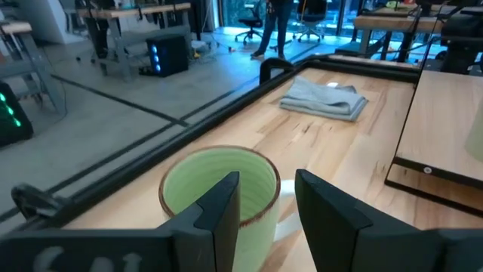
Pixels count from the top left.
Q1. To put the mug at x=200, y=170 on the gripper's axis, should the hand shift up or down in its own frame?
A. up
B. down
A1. B

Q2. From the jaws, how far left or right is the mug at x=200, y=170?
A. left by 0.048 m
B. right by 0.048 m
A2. A

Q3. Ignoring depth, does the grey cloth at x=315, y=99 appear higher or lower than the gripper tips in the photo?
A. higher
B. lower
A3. A

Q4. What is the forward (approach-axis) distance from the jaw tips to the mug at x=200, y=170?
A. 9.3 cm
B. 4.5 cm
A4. A

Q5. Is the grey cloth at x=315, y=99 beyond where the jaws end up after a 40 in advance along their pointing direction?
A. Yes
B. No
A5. B

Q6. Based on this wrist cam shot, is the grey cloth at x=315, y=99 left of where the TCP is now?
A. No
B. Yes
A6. A

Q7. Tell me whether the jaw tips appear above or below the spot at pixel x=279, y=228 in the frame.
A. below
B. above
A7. B

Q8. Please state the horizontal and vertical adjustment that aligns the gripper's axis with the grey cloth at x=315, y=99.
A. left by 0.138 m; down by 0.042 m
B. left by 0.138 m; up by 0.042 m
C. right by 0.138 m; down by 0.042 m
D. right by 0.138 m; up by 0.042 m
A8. C

